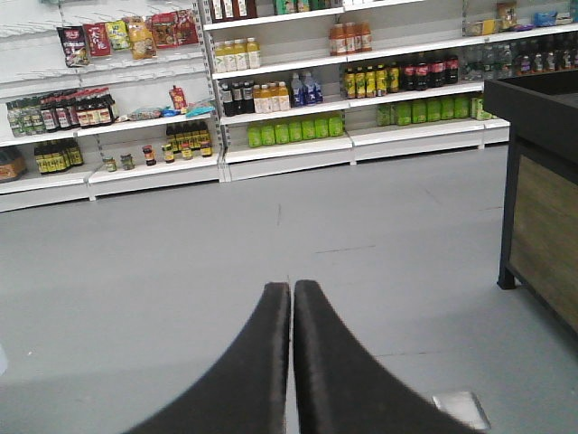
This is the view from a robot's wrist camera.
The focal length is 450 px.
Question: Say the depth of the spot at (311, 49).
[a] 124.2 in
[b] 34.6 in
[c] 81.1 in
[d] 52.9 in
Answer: [a]

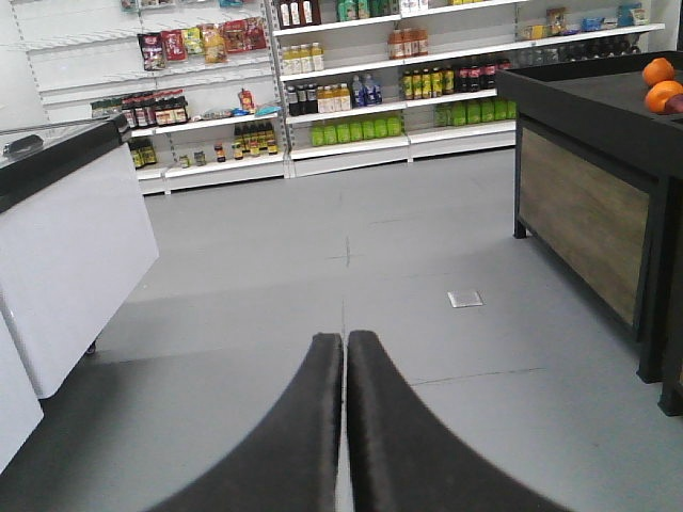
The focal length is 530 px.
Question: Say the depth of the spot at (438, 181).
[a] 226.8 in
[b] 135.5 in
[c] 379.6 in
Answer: [b]

